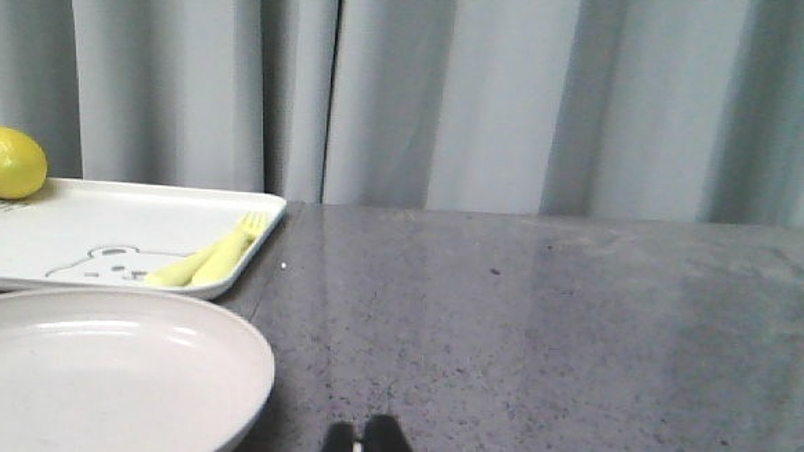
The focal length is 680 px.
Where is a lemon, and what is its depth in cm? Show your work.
Pixel: (6, 162)
Endpoints: (5, 127), (5, 198)
Apparent span = 198 - 127 = 71 px
Actual span ≈ 6.3 cm
Distance from the camera = focal length × actual span / apparent span = 680 × 6.3 / 71 = 60.3 cm
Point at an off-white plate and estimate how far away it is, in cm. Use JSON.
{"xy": [76, 407], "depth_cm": 30.8}
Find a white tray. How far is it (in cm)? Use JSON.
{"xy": [82, 231], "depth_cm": 55.6}
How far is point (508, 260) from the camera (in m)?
0.547
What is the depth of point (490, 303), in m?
0.458
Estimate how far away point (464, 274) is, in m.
0.513
